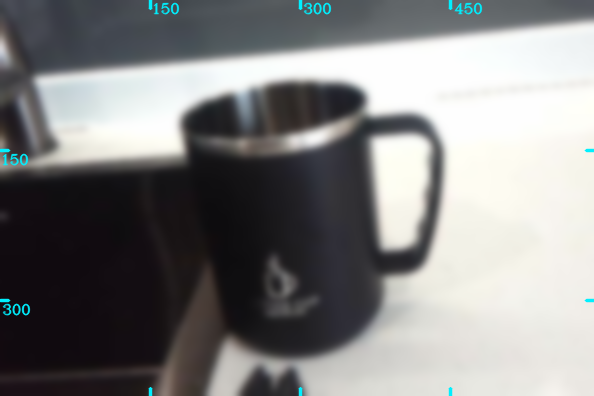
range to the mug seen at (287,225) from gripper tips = 15.2 cm.
